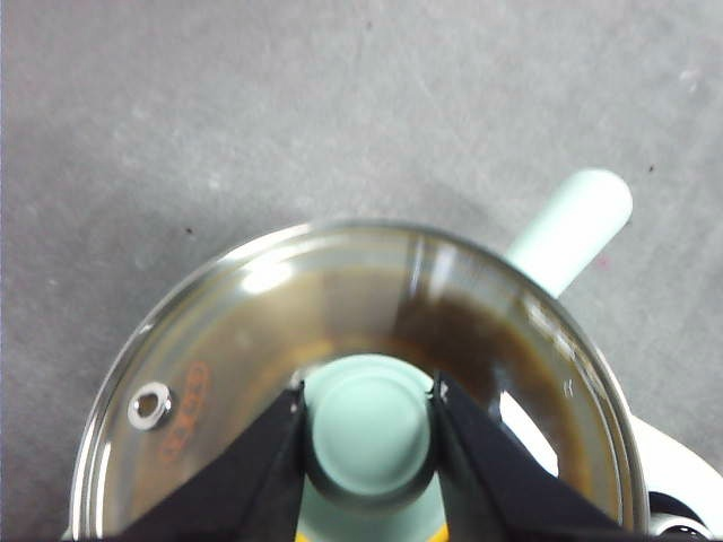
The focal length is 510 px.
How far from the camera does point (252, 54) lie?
402 mm

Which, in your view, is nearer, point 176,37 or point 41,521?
point 41,521

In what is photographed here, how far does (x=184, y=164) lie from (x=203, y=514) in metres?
0.33

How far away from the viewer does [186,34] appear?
40.8cm

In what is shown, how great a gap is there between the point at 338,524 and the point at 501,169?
0.991 feet

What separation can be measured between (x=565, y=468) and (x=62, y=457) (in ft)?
0.86

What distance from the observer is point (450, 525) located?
10.5cm

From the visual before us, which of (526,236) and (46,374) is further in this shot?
(46,374)

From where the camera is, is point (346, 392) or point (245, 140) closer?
point (346, 392)

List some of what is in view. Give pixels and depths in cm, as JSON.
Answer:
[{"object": "lid", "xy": [339, 339], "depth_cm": 17.8}]

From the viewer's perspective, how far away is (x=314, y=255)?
0.580 feet

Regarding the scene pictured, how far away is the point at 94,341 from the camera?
0.31 metres

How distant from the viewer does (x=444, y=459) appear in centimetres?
10.4

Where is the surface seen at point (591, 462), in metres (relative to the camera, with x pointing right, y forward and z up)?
(0.067, 0.157, -0.058)

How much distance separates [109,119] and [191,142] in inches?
2.53

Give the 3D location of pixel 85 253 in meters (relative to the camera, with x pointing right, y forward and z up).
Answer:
(-0.181, 0.329, 0.012)

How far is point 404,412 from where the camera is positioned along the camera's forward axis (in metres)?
0.11

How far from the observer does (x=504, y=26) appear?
0.42m
